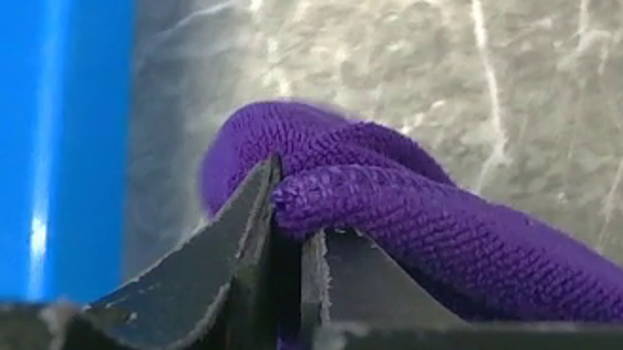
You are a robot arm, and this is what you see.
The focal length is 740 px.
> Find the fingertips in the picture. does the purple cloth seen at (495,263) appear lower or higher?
Lower
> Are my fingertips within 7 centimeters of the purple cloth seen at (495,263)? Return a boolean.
True
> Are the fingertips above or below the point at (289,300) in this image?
Above
